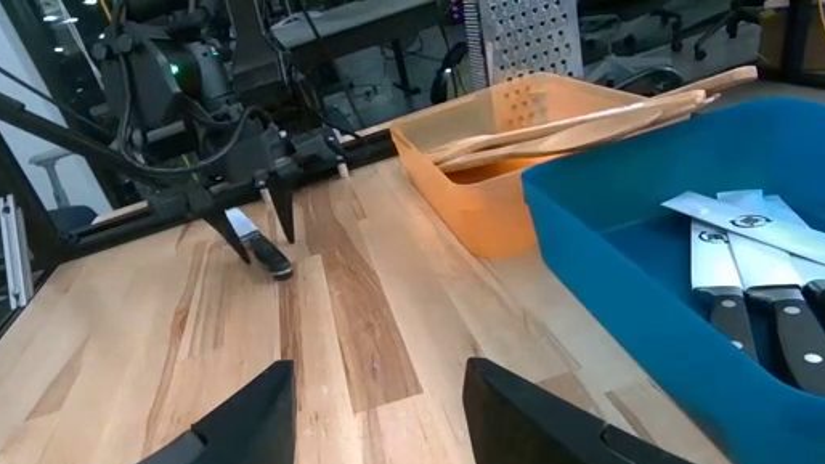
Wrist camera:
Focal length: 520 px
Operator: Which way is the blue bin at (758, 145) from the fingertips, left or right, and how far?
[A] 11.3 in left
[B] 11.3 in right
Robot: B
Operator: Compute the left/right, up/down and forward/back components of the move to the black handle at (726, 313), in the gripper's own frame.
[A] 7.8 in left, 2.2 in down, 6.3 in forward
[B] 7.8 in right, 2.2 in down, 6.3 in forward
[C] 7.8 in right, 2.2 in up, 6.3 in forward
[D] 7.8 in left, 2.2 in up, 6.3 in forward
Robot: B
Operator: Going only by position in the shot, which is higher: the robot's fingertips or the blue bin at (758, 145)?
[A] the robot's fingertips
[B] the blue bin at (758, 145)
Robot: B
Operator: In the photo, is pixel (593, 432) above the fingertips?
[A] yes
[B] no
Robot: B
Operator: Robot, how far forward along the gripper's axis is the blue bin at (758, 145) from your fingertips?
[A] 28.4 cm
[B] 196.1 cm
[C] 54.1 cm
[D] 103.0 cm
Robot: A
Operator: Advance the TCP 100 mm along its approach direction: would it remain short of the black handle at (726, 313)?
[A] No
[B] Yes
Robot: B
